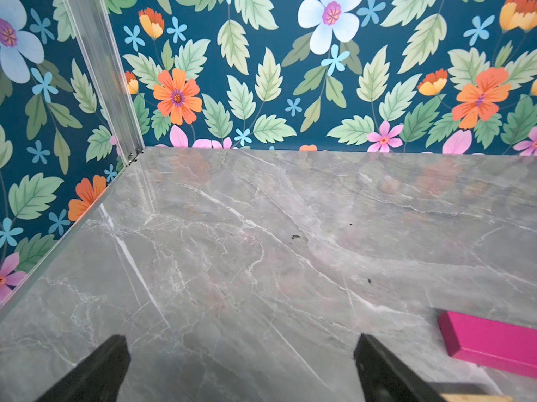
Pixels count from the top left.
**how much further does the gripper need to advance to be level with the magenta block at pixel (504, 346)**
4.6 centimeters

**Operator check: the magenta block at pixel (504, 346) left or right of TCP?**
Right

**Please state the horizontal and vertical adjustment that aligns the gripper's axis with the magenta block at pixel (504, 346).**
18.0 centimeters right / 6.5 centimeters down

